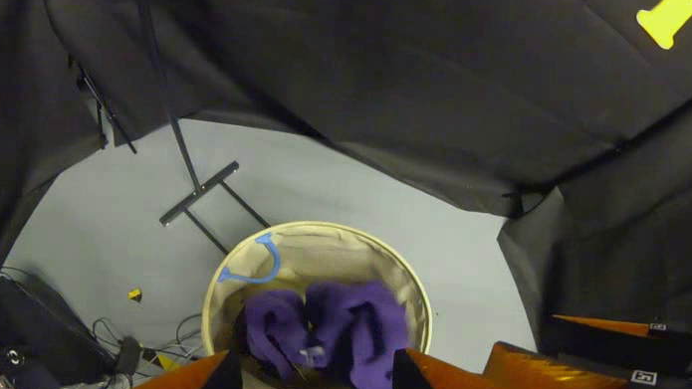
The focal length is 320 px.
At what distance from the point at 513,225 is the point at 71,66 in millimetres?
1678

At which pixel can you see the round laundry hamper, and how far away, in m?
(412, 293), 0.486 m

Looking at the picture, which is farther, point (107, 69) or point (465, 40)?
point (107, 69)

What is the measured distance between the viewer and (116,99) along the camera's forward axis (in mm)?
834

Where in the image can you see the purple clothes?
[335,332]

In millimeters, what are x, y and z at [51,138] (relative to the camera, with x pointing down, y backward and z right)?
(-257, -777, -1071)

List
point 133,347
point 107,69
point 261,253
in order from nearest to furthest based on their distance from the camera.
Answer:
point 261,253 < point 133,347 < point 107,69

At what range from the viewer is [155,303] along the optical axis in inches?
29.10

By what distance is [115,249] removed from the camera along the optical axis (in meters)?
0.798

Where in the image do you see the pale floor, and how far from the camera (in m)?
[319, 185], 1.037 m

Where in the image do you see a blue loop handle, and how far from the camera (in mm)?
(252, 272), 508 mm

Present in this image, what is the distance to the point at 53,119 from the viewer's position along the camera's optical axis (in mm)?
732

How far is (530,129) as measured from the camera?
2.496ft

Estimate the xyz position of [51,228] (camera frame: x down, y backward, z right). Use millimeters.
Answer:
(122, -768, -1049)

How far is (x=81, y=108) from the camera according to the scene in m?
0.818

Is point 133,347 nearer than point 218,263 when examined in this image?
Yes

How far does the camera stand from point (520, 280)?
3.327ft

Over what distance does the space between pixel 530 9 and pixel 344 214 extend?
2.738ft

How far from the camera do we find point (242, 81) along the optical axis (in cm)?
81.6

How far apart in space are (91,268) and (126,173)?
0.409 metres

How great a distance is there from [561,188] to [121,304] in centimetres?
144.0

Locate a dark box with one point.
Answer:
[35,338]
